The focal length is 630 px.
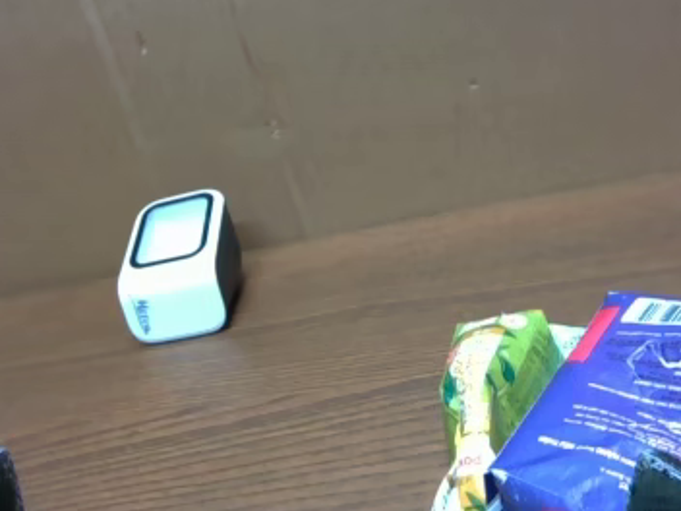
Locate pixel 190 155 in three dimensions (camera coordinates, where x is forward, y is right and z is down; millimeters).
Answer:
(648, -156, -103)

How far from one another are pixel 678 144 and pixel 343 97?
31.1 cm

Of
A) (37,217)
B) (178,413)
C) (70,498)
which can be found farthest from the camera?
(37,217)

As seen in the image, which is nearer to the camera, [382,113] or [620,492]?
[620,492]

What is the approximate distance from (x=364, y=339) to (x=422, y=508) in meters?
0.164

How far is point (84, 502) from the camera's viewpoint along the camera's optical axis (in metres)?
0.385

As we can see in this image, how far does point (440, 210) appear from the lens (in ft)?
2.102

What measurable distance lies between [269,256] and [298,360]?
20.2cm

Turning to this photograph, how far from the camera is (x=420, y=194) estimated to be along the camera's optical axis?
0.637 metres

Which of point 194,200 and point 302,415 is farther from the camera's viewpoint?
point 194,200

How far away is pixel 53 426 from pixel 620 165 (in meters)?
0.543

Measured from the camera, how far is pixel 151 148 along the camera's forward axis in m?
0.649

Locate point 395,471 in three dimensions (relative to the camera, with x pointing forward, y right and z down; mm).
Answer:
(346, 30, 118)

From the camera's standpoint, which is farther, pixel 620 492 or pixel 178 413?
pixel 178 413

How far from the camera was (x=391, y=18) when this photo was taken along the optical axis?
0.563m

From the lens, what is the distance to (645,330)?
0.252 meters

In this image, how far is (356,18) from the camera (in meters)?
0.567

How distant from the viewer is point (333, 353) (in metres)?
0.463

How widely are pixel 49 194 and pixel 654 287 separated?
1.980 feet

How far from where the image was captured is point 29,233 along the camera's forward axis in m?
0.716

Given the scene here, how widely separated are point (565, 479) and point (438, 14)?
449 mm

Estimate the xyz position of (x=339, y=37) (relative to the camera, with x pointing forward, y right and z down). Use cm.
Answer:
(57.7, -0.2, -20.0)

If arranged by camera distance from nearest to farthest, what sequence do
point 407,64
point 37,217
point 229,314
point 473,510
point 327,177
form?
point 473,510 < point 229,314 < point 407,64 < point 327,177 < point 37,217
